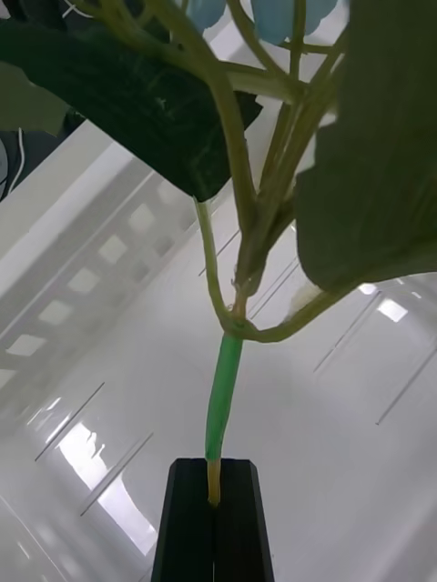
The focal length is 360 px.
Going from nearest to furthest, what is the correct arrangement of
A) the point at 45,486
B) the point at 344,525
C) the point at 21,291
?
the point at 21,291
the point at 344,525
the point at 45,486

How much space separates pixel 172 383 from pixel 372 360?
0.139 metres

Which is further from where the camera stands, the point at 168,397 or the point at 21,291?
the point at 168,397

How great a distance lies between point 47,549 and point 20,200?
0.270m

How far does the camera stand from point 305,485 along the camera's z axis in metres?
0.229

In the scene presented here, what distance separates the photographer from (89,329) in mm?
255

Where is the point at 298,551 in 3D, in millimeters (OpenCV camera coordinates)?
(51, 163, 221)

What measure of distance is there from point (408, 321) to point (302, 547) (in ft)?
0.530

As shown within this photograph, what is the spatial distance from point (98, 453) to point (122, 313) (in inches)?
3.95

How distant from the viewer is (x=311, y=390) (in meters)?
0.241

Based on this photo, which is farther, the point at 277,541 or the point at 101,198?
the point at 277,541

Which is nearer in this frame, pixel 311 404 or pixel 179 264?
pixel 311 404

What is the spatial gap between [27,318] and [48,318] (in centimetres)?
1.5

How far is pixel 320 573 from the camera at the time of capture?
8.52 inches

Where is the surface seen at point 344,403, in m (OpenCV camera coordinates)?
(0.085, 0.075, 0.236)

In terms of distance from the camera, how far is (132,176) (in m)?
0.191

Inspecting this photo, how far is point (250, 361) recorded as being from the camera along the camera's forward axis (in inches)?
9.86

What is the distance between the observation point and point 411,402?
0.231 meters

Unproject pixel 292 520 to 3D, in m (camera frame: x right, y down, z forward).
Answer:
(0.048, 0.146, 0.225)

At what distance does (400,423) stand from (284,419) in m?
0.074

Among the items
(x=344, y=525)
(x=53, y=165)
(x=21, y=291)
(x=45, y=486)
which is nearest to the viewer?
(x=21, y=291)

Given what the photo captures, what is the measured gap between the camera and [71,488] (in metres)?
0.247

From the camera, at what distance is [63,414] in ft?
0.849
